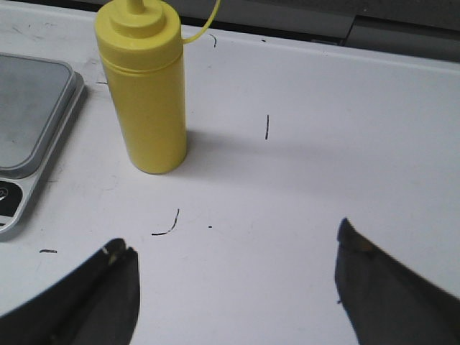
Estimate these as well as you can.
Question: Would the gripper have to move left or right to meet the bottle located at (141,42)? Tell me briefly.
Answer: Left, as far as I can tell.

Question: Would the gripper have to move left or right to meet the scale located at (42,91)? Tell me briefly.
Answer: Left, as far as I can tell.

Question: I'm the arm. In my wrist camera, how far is the scale located at (42,91) above or below where I'm pointing, in cm? Tell me briefly.
Answer: Looks like 1 cm up.

Question: Along the approach vector, what's the offset from the TCP to the bottle located at (141,42), in cm? Tell me briefly.
Answer: 16 cm from the fingertips.

